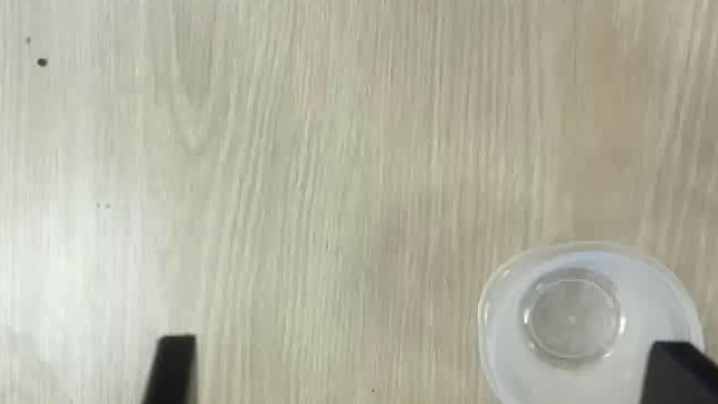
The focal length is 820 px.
Give the depth of point 545,295 relative to the camera.
44.4 centimeters or so.
how far away is point 258,200 from the camera in this shot
That's 46.2 centimeters.
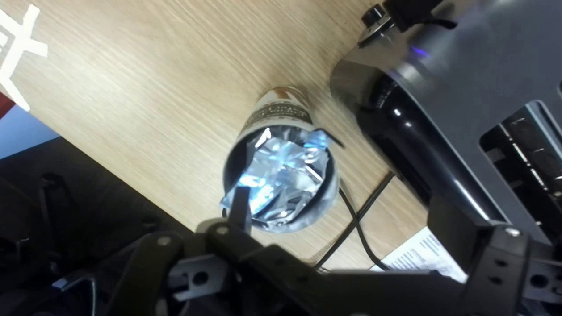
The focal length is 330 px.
Give the depth of the printed sheet at 421,255 relative to the camera.
43.3 centimeters or so.
how far away is point 476,225 from the camera in this shot
That's 12.5 centimeters.
